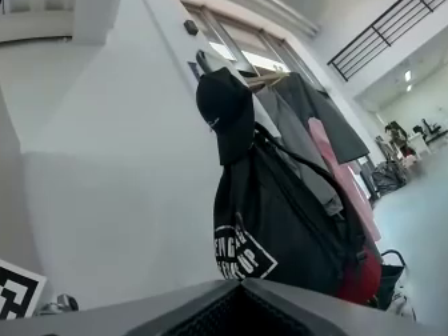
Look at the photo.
Prompt: How far is the cap from where the picture was taken (cm)? Leave out the unit.
Response: 43.3

Prompt: Width of the cap please. [cm] Leave out the unit.
Response: 11.2

